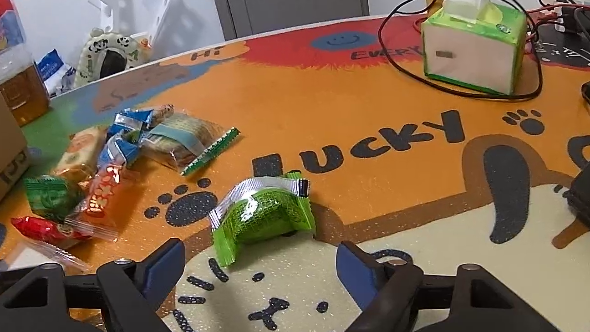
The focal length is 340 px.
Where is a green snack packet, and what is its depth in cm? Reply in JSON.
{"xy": [262, 209], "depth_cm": 17.1}
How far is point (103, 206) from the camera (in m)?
0.212
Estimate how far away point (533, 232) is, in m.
0.140
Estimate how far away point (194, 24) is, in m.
1.822
